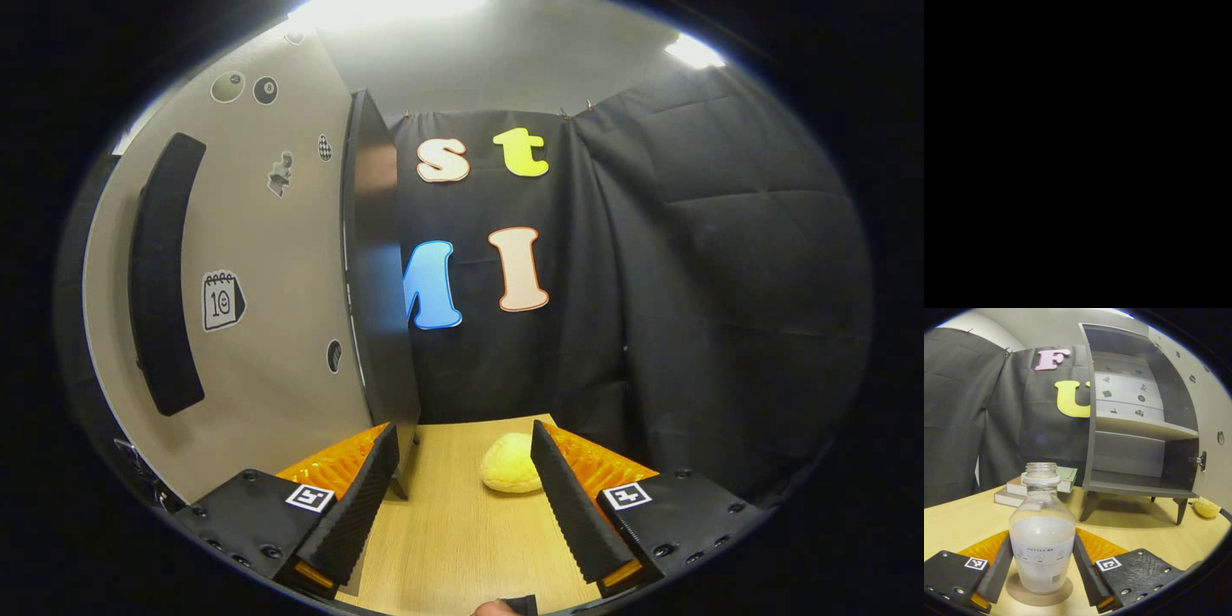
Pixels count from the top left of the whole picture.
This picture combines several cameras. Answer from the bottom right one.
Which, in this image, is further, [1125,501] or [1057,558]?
[1125,501]

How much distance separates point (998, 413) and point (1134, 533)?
109.3cm

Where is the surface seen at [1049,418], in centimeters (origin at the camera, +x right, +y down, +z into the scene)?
(-16.4, -31.1, 80.7)

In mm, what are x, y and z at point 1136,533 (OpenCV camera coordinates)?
(206, 252, 359)

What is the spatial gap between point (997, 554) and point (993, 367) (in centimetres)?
133.5

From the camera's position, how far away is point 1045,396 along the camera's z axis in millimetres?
818

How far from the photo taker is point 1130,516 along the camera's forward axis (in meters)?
0.480

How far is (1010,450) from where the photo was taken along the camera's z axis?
86.9cm

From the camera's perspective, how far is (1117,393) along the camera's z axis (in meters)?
0.636

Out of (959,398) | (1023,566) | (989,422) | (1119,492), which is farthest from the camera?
(989,422)

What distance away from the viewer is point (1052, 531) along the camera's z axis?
0.092 metres

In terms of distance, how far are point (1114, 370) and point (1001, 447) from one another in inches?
37.76

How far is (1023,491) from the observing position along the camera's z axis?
46.4cm

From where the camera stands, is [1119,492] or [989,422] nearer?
[1119,492]

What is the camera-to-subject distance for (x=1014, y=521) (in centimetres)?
9.5

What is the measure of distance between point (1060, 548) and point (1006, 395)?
1.071 meters

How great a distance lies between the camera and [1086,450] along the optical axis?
2.604ft
